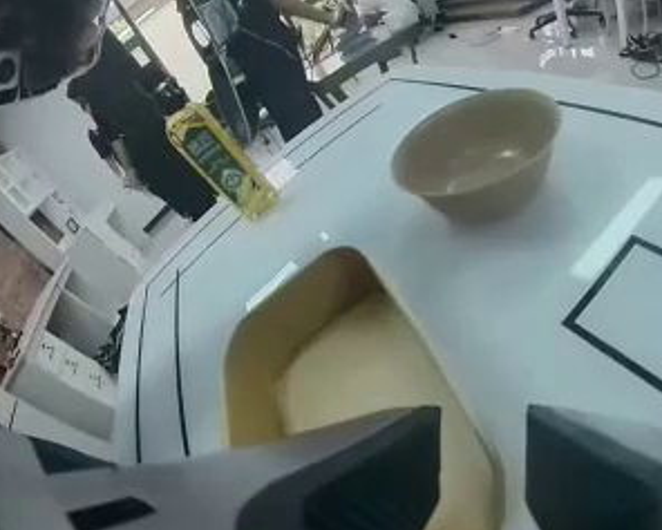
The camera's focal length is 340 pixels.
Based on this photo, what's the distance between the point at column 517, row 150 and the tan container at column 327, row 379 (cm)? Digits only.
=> 21
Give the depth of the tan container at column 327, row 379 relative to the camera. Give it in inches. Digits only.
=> 9
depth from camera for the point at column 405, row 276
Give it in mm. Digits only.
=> 228
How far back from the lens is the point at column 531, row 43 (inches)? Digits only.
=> 81
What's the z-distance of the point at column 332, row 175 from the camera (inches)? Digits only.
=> 16
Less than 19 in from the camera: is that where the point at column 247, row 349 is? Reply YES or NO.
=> YES.
